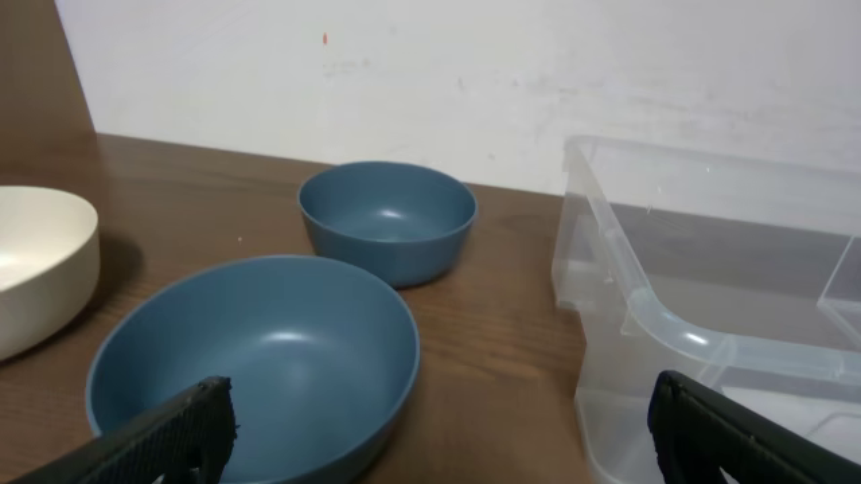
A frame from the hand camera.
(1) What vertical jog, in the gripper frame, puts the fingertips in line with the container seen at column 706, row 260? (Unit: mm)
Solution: It's 136 millimeters down.
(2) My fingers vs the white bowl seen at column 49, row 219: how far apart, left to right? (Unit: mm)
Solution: Approximately 311 millimeters left.
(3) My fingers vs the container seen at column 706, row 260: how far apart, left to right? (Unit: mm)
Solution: Approximately 275 millimeters right.
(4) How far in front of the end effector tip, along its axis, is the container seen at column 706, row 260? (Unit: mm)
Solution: I'd say 315 millimeters.
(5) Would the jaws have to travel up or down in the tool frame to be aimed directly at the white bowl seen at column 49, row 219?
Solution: Move the gripper down.
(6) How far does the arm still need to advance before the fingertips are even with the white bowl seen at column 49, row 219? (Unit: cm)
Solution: About 25.0 centimeters along the axis.
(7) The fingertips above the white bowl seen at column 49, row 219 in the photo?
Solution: No.
